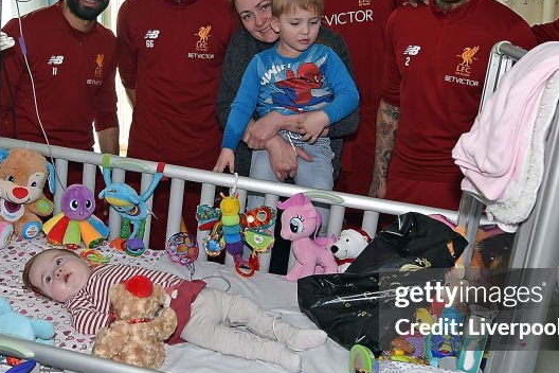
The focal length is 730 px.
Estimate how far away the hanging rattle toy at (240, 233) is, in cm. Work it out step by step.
Opposite edges: (198, 207), (271, 249)
True span ≈ 26.0 cm
Apparent span = √((271 − 198)² + (249 − 207)²) = 84 px
Depth = focal length × true span / apparent span = 730 × 26.0 / 84 = 226.0 cm
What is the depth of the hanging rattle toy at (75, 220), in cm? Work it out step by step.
Opposite edges: (42, 228), (108, 228)
True span ≈ 21.3 cm
Apparent span = 108 − 42 = 66 px
Depth = focal length × true span / apparent span = 730 × 21.3 / 66 = 235.6 cm
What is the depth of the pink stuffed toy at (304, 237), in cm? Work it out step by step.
Opposite edges: (296, 193), (312, 275)
True span ≈ 24.6 cm
Apparent span = √((312 − 296)² + (275 − 193)²) = 84 px
Depth = focal length × true span / apparent span = 730 × 24.6 / 84 = 213.8 cm
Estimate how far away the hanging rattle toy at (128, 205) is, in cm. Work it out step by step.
Opposite edges: (105, 155), (139, 254)
True span ≈ 33.7 cm
Apparent span = √((139 − 105)² + (254 − 155)²) = 105 px
Depth = focal length × true span / apparent span = 730 × 33.7 / 105 = 234.3 cm
